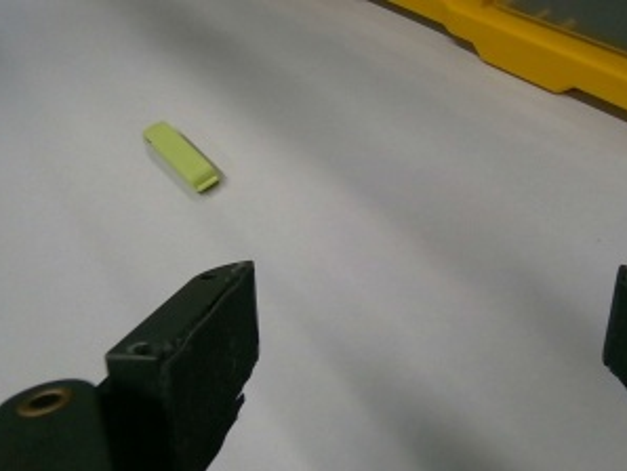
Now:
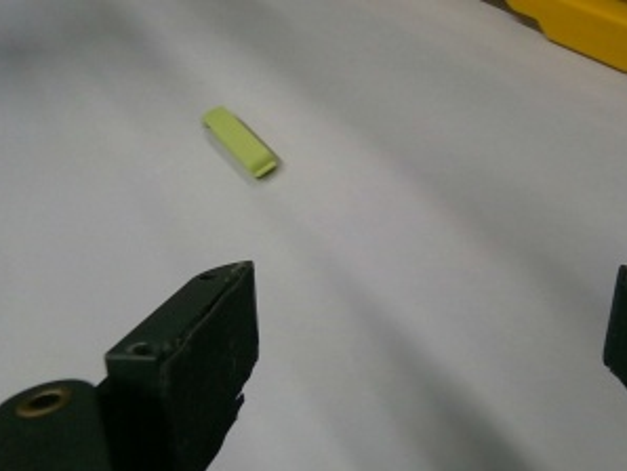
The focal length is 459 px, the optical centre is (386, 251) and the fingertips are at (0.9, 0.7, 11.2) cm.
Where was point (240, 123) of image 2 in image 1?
[182, 138]
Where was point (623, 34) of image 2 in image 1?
[550, 58]
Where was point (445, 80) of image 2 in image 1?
[386, 98]
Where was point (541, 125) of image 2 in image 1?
[477, 140]
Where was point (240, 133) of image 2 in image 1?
[183, 148]
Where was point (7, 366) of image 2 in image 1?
out of view
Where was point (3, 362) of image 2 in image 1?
out of view
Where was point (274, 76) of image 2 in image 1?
[218, 93]
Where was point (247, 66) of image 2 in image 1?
[191, 82]
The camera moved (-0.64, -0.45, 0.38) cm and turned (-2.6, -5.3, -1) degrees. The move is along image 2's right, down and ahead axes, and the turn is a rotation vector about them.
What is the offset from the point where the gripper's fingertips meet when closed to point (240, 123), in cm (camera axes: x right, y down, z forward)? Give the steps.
Match in image 1: (182, 138)
Lens distortion: small
Corrected for the turn = (182, 138) rotated by (2.6, 5.3, 1) degrees = (231, 117)
Parallax in x = 231 − 240 = -9 px, too small to triangulate
Depth ≈ 23.7 cm
Right of the camera = (x − centre x) × depth ÷ focal length = (240 − 386) × 23.7 ÷ 459 = -7.5 cm
Down from the camera = (y − centre y) × depth ÷ focal length = (123 − 251) × 23.7 ÷ 459 = -6.6 cm
From the fingertips = (right, down, depth) − fingertips = (-7.5, -6.6, 23.7) − (0.9, 0.7, 11.2) = (-8.4, -7.3, 12.5) cm
Between the fingers? no
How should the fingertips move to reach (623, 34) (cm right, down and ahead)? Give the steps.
Match in image 1: (550, 58)
Lens distortion: small, but the point shifts too little to triangulate reliably
Depth ≈ 21.3 cm
Right of the camera ≈ 11.1 cm
Down from the camera ≈ -10.2 cm
From the fingertips = (right, down, depth) − fingertips = (11.1, -10.2, 21.3) − (0.9, 0.7, 11.2) = (10.2, -10.9, 10.1) cm
Between the fingers? no
